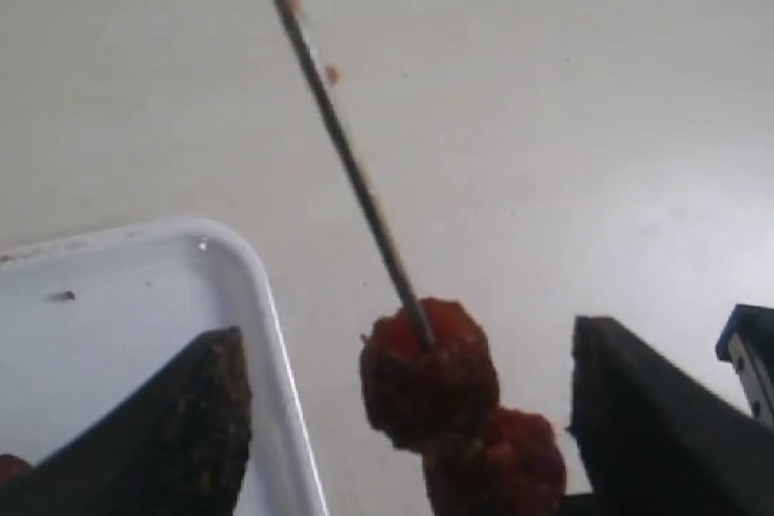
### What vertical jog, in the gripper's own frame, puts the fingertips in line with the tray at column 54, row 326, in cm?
Shift 6.3 cm down.

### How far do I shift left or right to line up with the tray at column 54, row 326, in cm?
12.3 cm left.

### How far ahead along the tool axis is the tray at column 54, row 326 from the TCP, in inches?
Estimated 4.7 in.

